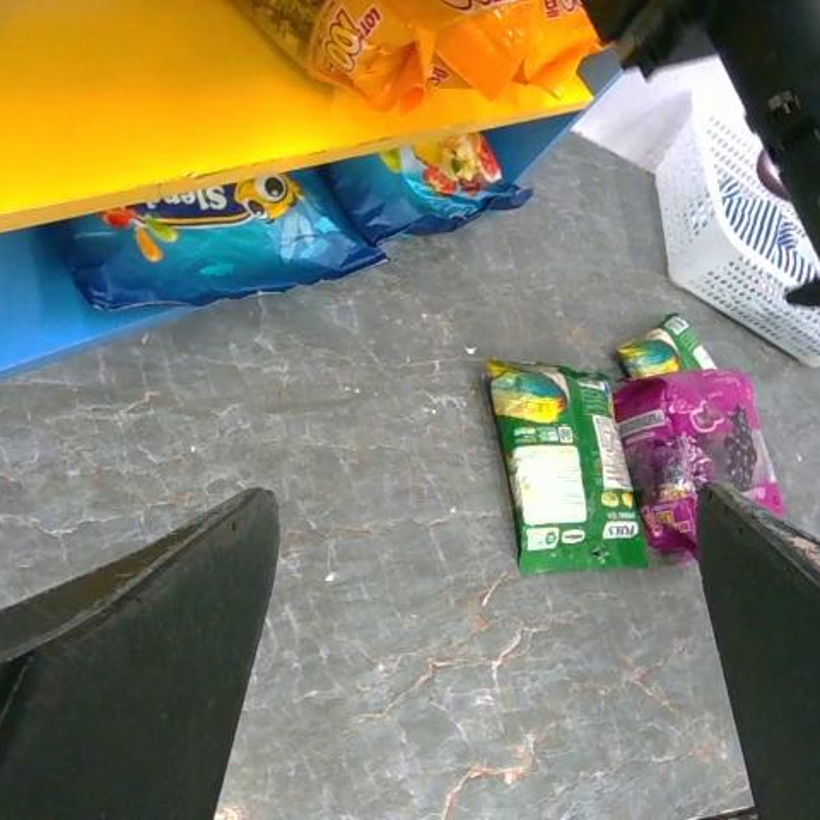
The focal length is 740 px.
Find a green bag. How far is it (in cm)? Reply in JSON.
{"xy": [561, 470], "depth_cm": 55.0}
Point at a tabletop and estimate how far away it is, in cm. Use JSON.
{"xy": [323, 513], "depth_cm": 44.3}
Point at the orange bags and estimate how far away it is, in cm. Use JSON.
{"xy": [426, 45], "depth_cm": 34.3}
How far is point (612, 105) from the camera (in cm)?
85.9
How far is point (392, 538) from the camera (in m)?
0.465
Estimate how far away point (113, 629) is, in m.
0.084
